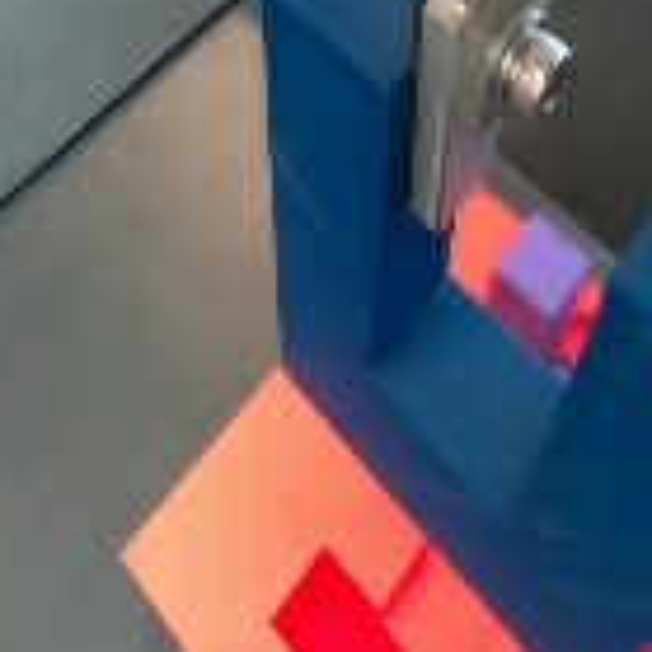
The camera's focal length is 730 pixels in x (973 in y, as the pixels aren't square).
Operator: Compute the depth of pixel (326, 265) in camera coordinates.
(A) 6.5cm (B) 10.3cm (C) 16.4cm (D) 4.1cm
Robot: (C) 16.4cm
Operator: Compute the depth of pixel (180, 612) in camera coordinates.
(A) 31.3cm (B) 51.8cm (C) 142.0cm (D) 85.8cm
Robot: (A) 31.3cm
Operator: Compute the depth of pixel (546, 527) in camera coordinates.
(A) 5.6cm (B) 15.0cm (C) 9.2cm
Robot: (B) 15.0cm
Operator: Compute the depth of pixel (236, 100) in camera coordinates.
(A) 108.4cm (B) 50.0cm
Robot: (B) 50.0cm
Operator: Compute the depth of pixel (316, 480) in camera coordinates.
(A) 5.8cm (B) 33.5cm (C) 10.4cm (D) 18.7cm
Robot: (B) 33.5cm
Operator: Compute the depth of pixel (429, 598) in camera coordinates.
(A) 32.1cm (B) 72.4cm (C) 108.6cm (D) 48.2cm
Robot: (A) 32.1cm
